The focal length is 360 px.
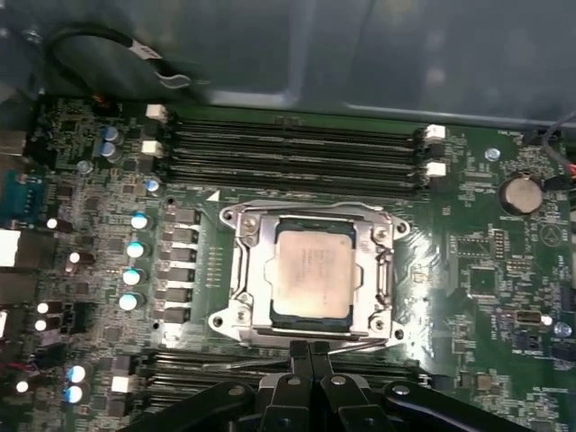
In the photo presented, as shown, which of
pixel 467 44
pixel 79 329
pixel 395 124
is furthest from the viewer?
pixel 395 124

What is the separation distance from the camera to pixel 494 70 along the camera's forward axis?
0.513 feet

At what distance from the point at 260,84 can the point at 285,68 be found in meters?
0.020

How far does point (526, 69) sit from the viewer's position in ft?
0.505

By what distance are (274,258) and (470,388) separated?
0.397 feet

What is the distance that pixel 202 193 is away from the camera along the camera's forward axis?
0.641 feet

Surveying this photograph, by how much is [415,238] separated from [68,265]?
184mm

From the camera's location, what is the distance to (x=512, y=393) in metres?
0.182

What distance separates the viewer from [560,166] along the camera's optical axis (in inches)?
7.95

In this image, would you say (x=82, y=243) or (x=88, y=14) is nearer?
(x=88, y=14)

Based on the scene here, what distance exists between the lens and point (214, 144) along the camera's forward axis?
0.645 feet

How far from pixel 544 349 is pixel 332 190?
0.458 ft

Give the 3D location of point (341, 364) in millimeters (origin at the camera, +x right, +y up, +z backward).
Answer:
(28, -72, -177)

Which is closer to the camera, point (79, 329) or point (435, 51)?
point (435, 51)

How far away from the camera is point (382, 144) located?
0.199 metres

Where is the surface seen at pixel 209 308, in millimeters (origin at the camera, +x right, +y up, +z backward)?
(-40, -46, -185)

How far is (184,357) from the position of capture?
18.0cm

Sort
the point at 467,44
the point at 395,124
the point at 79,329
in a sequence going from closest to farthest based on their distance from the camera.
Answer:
the point at 467,44
the point at 79,329
the point at 395,124

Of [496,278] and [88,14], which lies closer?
[88,14]

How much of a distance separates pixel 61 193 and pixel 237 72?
0.116m

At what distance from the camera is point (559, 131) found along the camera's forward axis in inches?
7.72

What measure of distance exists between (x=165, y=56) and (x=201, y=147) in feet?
0.159

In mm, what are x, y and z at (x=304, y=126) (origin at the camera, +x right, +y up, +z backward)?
(10, 52, -199)
